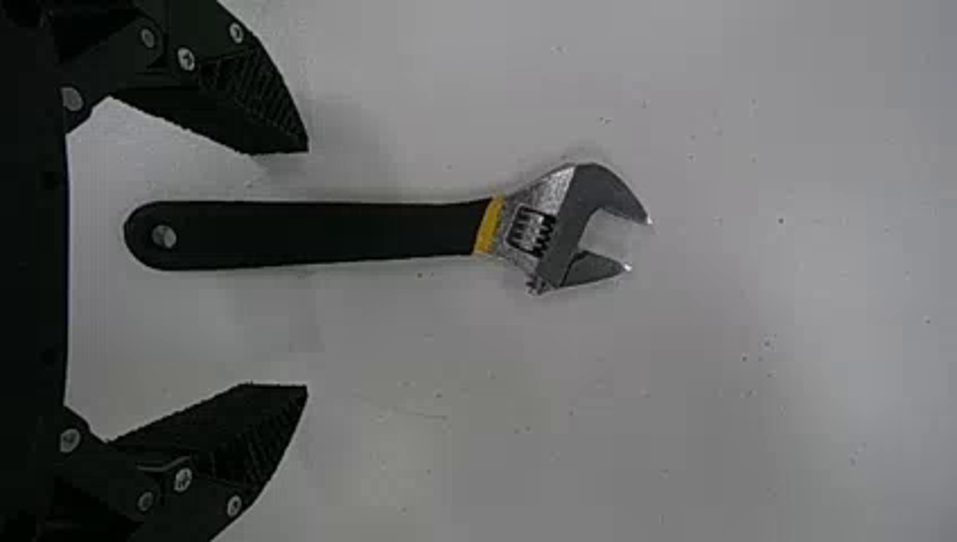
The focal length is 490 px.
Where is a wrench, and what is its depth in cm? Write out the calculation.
Position in the image: (522, 229)
Edges: (148, 265), (649, 220)
Apparent size = sqrt((649 - 148)^2 + (265 - 220)^2) = 503 px
True size: about 19.0 cm
Distance = focal length * true size / apparent size = 490 * 19.0 / 503 = 18.5 cm
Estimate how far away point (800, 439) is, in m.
0.220
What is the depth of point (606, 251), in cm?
20.0
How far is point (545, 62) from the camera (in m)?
0.188
